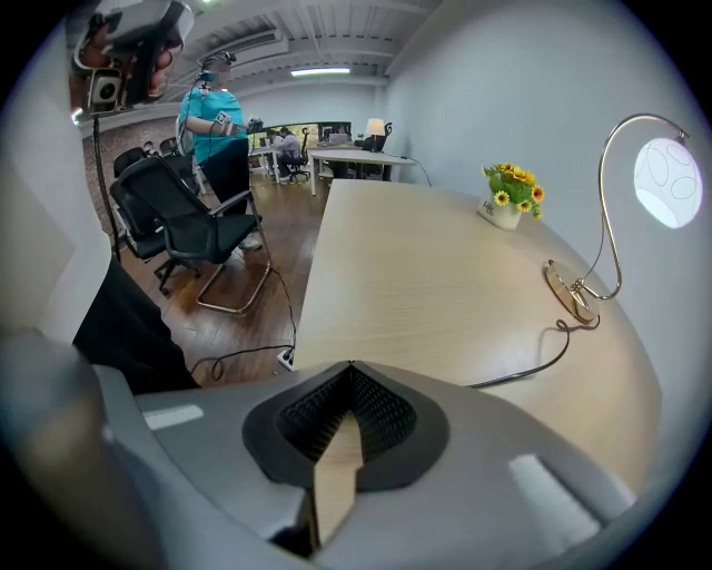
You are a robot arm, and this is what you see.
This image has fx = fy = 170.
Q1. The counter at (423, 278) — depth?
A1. 0.203m.

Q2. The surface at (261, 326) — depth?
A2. 0.905m.

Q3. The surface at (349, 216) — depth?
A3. 0.314m.

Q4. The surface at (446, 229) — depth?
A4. 0.305m.

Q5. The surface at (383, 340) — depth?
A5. 0.144m.

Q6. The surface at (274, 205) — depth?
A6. 2.202m.

